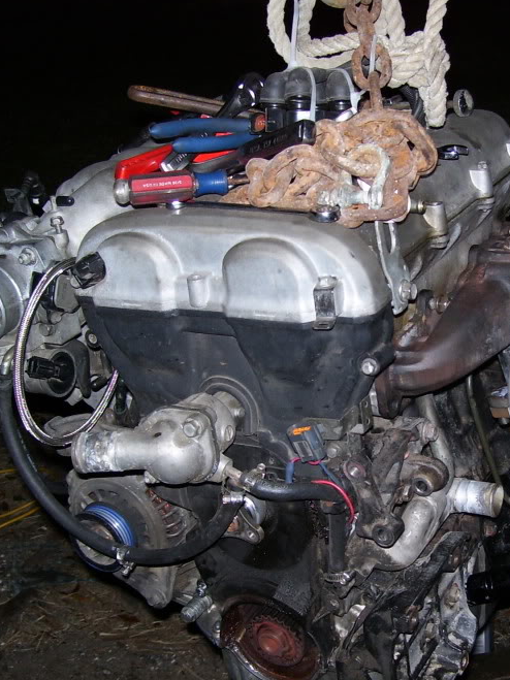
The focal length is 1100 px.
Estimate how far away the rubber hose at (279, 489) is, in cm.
92.3
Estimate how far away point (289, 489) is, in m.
0.91
